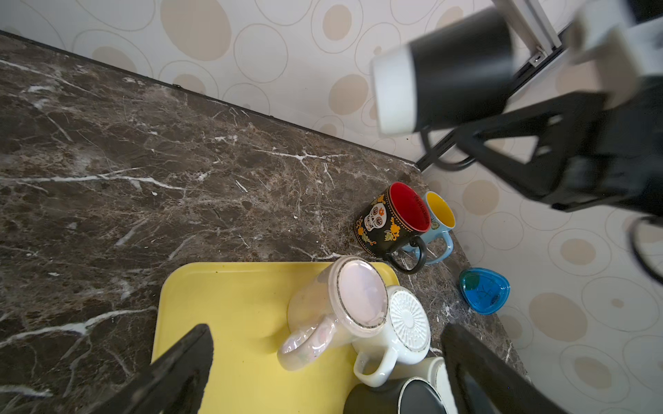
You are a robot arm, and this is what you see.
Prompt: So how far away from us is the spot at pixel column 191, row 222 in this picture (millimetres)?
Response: 319

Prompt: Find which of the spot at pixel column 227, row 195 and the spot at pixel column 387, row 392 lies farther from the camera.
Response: spot at pixel column 227, row 195

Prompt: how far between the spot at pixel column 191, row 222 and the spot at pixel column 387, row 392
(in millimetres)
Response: 313

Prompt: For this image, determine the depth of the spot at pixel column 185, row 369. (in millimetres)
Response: 76

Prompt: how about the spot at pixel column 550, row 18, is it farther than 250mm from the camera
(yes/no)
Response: yes

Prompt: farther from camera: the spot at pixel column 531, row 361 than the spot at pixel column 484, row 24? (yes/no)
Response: yes

